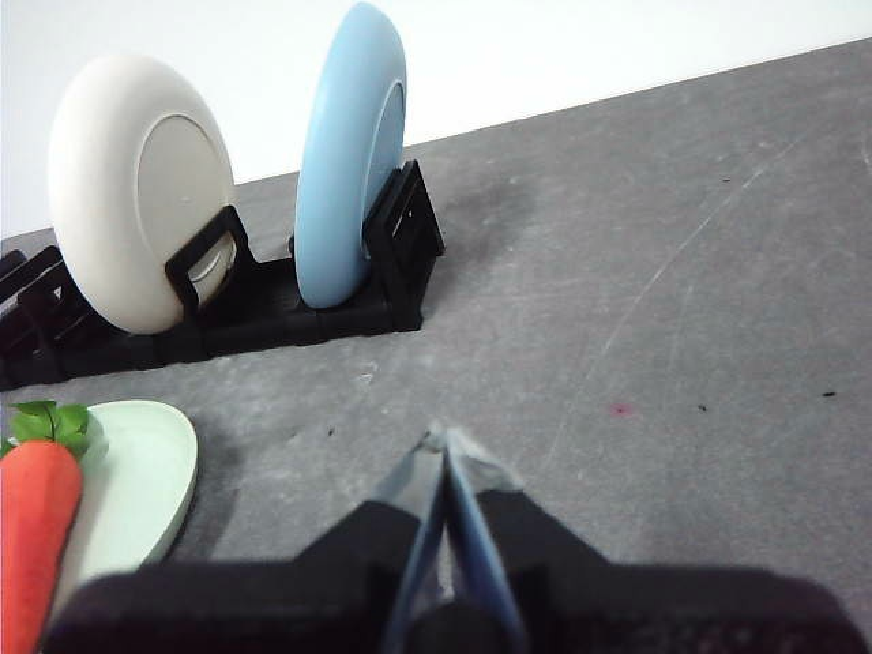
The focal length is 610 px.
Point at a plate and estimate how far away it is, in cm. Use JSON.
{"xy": [141, 176], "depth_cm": 39.2}
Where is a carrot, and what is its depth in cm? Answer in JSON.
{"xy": [41, 476], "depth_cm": 32.6}
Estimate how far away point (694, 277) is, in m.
0.370
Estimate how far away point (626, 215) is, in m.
0.458
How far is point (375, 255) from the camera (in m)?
0.384
